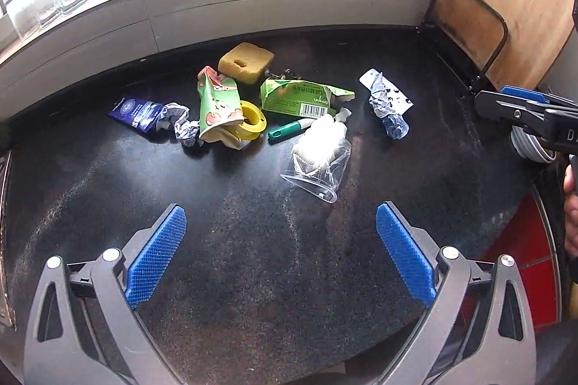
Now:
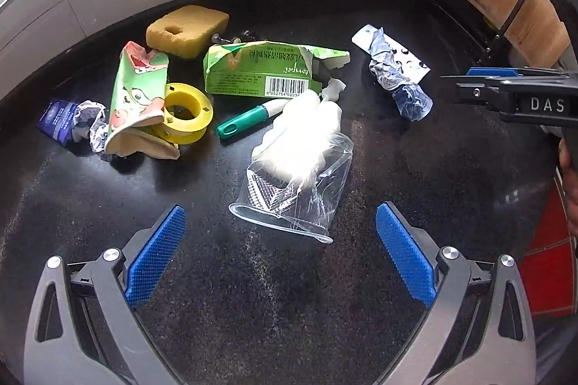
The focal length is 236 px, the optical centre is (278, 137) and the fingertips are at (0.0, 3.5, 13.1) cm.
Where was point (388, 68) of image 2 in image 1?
[381, 102]
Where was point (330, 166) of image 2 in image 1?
[337, 158]
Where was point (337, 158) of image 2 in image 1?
[341, 154]
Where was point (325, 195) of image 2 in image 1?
[334, 174]
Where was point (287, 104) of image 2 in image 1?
[314, 122]
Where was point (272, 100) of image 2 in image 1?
[304, 118]
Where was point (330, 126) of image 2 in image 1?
[339, 137]
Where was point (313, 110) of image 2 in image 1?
[329, 126]
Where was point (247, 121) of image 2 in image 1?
[288, 130]
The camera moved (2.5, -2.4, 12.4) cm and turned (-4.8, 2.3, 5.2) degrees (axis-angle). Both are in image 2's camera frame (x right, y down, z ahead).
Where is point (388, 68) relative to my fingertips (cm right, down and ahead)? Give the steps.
In image 1: (381, 102)
Lens distortion: large, but it has little effect on this depth
Without the rotation = (381, 102) rotated by (4.8, -2.3, -5.2) degrees = (367, 73)
Shift in x = 367 − 388 = -21 px
Pixels from centre = 367 − 278 = 89 px
Depth = (focal length × move right − pixels from centre × move ahead) / shift = (236 × 2.5 − 89 × 12.4) / (-21) = (590 − 1103.6) / (-21) = -513.6 / (-21) = 24.5 cm
Right of the camera ≈ 12.7 cm
Down from the camera ≈ -8.1 cm
Offset = (right, down, depth) − fingertips = (12.7, -8.1, 24.5) − (0.0, 3.5, 13.1) = (12.7, -11.6, 11.4) cm
Between the fingers? no
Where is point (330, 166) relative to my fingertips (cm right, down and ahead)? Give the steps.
In image 1: (337, 158)
Lens distortion: small
Without the rotation = (337, 158) rotated by (4.8, -2.3, -5.2) degrees = (328, 133)
Shift in y = 133 − 166 = -33 px
Pixels from centre = 133 − 137 = -4 px
Depth = (focal length × move down − pixels from centre × move ahead) / shift = (236 × (-2.4) − (-4) × 12.4) / (-33) = (-566.4 − (-49.6)) / (-33) = -516.8 / (-33) = 15.7 cm
Right of the camera = (x − centre x) × depth / focal length = (330 − 278) × 15.7 / 236 = 3.5 cm
Down from the camera = (y − centre y) × depth / focal length = (166 − 137) × 15.7 / 236 = 1.9 cm
Offset = (right, down, depth) − fingertips = (3.5, 1.9, 15.7) − (0.0, 3.5, 13.1) = (3.5, -1.6, 2.6) cm
Between the fingers? no
